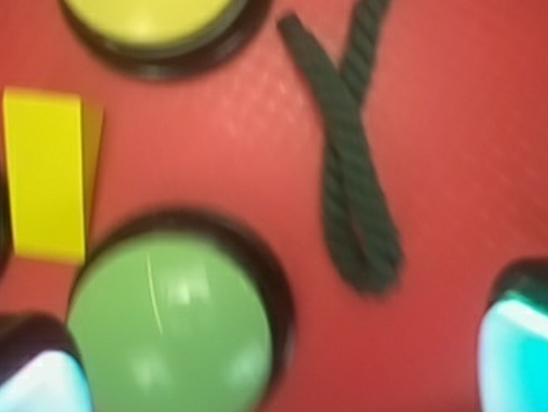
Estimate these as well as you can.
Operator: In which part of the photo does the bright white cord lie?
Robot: The cord is dark green, not white; upper centre-right.
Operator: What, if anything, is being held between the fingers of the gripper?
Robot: The gripper does not appear to be holding anything between its fingers.
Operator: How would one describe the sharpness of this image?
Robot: Somewhat blurry, with soft detail.
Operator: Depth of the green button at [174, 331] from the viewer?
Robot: ~19.1 centimetres.
